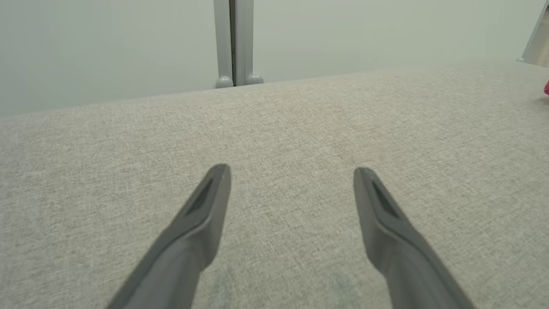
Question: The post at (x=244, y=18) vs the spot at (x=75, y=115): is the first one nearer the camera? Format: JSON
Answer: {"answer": false}

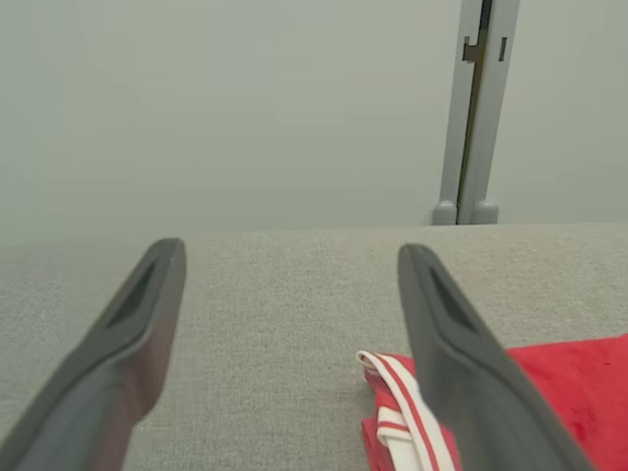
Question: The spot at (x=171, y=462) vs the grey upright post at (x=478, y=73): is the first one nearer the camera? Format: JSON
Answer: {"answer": true}

